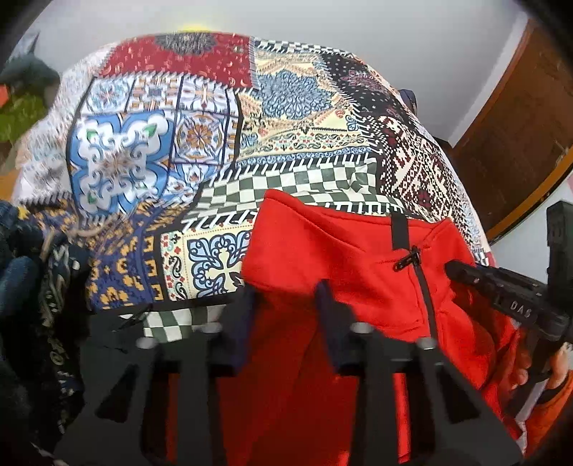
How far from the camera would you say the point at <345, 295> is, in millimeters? About 115 mm.
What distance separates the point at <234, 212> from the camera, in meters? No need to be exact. About 0.15 m.
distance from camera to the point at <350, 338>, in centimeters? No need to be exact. About 7 cm.
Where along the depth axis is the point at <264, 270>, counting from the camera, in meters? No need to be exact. About 0.10 m.
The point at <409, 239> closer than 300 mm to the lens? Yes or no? Yes.
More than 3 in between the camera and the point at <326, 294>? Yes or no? Yes.
